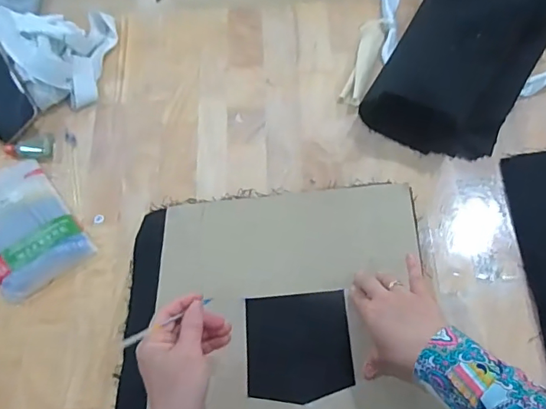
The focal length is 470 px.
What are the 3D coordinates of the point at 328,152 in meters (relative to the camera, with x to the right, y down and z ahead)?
(0.080, -0.066, 0.642)

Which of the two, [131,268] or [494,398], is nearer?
[494,398]

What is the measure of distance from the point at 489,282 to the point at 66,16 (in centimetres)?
72.9

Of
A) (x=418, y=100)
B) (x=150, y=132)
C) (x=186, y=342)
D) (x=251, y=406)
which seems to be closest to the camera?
(x=186, y=342)

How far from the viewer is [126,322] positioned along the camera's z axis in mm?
564

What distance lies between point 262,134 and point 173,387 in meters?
0.372

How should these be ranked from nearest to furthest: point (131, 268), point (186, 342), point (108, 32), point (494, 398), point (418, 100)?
1. point (494, 398)
2. point (186, 342)
3. point (418, 100)
4. point (131, 268)
5. point (108, 32)

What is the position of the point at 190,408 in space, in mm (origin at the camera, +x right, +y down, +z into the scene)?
(-72, 185, 418)

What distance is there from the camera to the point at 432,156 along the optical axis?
619mm

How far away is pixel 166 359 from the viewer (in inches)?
16.64

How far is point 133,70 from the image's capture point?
75.1 cm

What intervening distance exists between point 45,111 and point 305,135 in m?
0.357

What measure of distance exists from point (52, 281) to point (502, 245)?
0.551 metres

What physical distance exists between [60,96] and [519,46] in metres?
0.629

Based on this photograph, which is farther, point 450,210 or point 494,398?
point 450,210

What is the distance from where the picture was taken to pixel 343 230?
569 millimetres

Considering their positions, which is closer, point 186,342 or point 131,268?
point 186,342

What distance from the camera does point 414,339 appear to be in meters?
0.412

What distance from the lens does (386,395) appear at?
471 mm

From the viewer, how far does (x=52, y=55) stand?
0.707 meters

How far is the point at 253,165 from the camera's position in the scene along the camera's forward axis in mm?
651

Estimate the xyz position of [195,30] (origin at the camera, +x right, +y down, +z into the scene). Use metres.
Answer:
(-0.109, -0.257, 0.771)

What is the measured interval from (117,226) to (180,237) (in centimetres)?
9.4
